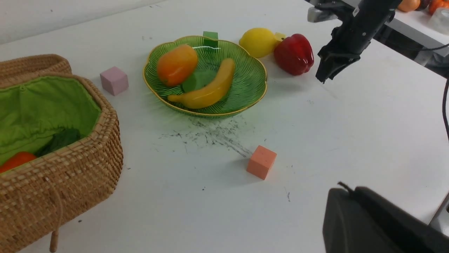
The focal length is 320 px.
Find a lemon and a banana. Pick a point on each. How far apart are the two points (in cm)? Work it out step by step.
Lemon: pixel (259, 41), depth ≈ 73.4 cm
Banana: pixel (200, 98), depth ≈ 59.3 cm
Offset across the image ≈ 19.3 cm
Depth offset = 73.4 - 59.3 = 14.1 cm
Total distance = √(offset across the image² + depth offset²) = √(19.3² + 14.1²) = 23.9 cm
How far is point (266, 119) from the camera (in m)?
0.644
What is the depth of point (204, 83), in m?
0.688
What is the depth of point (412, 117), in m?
0.705
